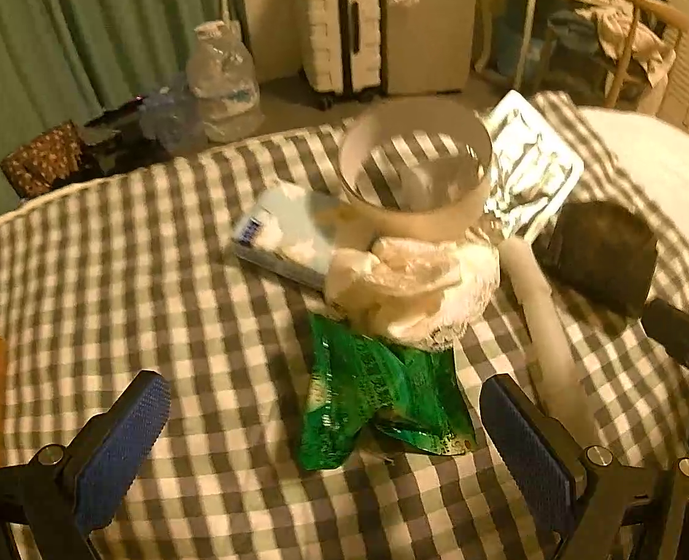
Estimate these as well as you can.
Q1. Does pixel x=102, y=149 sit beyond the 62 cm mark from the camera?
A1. Yes

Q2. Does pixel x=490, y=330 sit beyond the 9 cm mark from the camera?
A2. Yes

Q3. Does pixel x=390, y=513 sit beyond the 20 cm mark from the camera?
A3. No

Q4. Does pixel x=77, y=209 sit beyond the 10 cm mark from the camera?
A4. Yes

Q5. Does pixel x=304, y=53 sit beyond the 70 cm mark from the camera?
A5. Yes

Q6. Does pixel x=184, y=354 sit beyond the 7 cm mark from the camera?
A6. Yes

